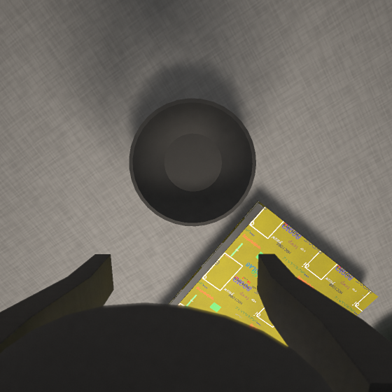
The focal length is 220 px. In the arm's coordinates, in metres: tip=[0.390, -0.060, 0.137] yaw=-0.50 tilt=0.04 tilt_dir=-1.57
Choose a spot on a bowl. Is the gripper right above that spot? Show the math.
Bowl: at (192, 162)
Where the gripper would land: (189, 216)
Gap right in the picture ~ 0.004 m
Gap up in the picture ~ 0.056 m
Picture right, in the arm's axes = (cos(yaw), sin(yaw)) = (cos(-0.50), sin(-0.50)) = (0.878, -0.479)
Picture up, in the arm's axes = (-sin(yaw), cos(yaw)) = (0.479, 0.878)
Move = gap right * picture right + gap up * picture up = 0.004 * (0.878, -0.479) + 0.056 * (0.479, 0.878) = (0.030, 0.047) m
Target = tip + move = (0.390, -0.060) + (0.030, 0.047) = (0.420, -0.013) m
Length of the move = sqrt(0.030**2 + 0.047**2) = 0.056 m
Lined up (within 0.02 m)? 0.056 >= 0.02, so no
